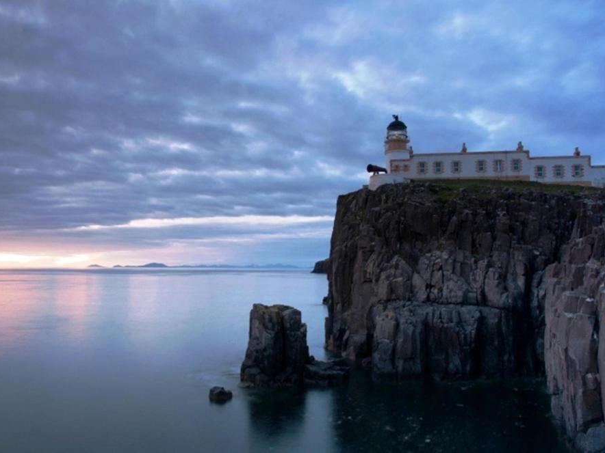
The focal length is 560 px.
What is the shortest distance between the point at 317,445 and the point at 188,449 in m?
7.61

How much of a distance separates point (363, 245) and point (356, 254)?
1997 millimetres

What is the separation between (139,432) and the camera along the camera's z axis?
35377 millimetres

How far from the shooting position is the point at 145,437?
113 ft

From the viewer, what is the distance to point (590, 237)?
129ft

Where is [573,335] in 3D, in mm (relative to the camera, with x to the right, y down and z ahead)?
(13907, 5614, 29046)

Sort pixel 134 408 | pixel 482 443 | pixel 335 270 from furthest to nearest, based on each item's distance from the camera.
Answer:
pixel 335 270 → pixel 134 408 → pixel 482 443

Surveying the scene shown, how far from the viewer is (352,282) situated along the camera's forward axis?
59130mm

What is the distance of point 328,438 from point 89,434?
14.8 meters

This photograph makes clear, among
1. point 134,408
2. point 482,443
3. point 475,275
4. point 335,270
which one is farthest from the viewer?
point 335,270

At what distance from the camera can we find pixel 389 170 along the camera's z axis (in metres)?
75.1

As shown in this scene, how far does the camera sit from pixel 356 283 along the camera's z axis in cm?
5738

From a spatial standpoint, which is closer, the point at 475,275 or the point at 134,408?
the point at 134,408

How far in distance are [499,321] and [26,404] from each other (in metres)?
37.6

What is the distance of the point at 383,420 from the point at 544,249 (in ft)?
78.1

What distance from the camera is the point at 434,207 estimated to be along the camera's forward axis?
5482cm

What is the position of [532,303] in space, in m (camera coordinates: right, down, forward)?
(19.62, 6.53, 48.24)

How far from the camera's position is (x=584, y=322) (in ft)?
94.3

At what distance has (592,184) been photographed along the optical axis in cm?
7019

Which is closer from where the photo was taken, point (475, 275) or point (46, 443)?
point (46, 443)

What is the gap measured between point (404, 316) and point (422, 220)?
10844mm

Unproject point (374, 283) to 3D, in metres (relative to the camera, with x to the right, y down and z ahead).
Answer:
(6.95, 5.53, 54.87)
